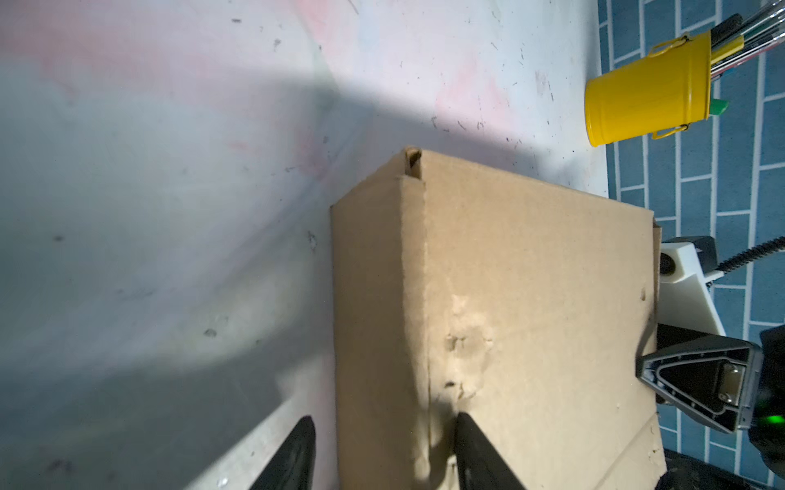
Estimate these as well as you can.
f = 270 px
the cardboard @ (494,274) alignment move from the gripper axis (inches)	1.8 to the right and 1.5 up
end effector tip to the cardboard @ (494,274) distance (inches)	2.6
